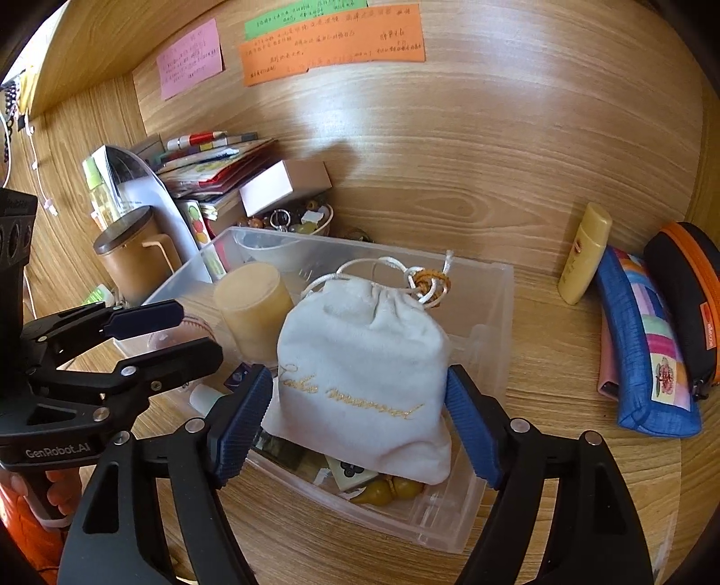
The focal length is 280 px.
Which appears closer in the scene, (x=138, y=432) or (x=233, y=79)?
(x=138, y=432)

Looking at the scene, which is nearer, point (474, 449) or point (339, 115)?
point (474, 449)

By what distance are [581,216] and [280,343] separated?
0.973ft

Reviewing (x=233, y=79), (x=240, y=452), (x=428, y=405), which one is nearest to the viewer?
(x=240, y=452)

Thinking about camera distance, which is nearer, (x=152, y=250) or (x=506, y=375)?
(x=506, y=375)

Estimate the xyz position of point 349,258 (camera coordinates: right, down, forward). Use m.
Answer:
(-0.004, -0.032, 0.211)

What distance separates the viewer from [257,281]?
0.191m

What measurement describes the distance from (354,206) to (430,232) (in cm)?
9.2

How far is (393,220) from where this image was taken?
30.3 cm

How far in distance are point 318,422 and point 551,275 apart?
29.4 centimetres

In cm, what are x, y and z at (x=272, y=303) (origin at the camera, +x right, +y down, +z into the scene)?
(-5.7, 0.3, 18.4)

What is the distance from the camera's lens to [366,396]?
0.372 feet

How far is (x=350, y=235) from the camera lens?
32.7cm

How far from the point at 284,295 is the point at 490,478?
0.170 meters

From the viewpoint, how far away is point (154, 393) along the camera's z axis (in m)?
0.087

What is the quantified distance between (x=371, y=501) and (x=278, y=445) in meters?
0.064

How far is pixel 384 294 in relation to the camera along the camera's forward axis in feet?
0.408

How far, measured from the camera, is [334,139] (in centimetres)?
26.3

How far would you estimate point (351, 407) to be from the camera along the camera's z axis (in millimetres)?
115

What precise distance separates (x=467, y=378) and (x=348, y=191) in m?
0.256

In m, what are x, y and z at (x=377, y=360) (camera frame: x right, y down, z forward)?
(0.009, 0.025, 0.113)

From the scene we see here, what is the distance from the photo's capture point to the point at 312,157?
0.286 metres

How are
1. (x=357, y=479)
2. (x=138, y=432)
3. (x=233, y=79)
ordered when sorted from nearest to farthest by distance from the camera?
(x=357, y=479) → (x=138, y=432) → (x=233, y=79)
